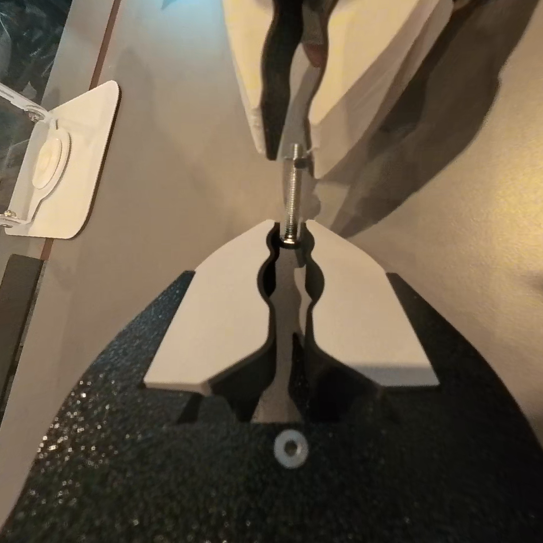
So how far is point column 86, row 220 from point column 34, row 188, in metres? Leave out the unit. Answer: 0.134
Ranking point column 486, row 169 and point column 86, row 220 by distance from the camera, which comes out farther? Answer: point column 86, row 220
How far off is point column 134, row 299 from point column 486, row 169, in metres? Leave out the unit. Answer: 0.222
